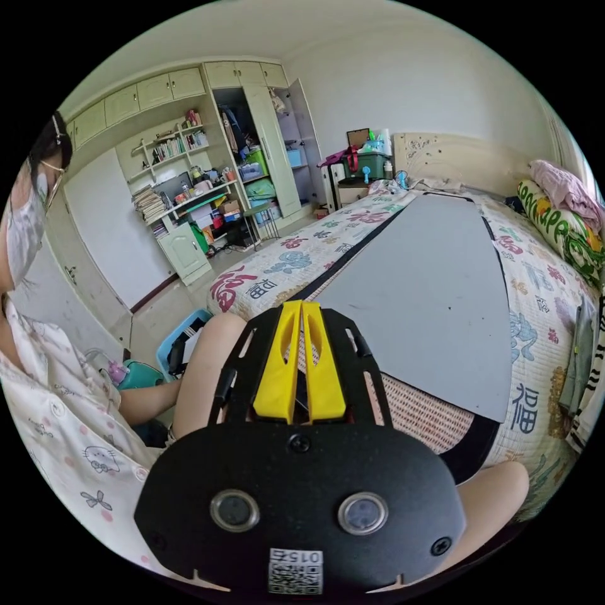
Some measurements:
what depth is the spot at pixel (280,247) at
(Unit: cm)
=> Depth: 107.2 centimetres.
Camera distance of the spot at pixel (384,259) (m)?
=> It's 0.680 metres away.
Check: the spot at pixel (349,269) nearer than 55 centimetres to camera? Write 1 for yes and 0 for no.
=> 0
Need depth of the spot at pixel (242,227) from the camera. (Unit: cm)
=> 308.4 centimetres or so.
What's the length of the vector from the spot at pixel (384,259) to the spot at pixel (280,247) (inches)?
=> Roughly 25.2 inches in a straight line.
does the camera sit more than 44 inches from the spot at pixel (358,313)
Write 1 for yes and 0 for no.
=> 0
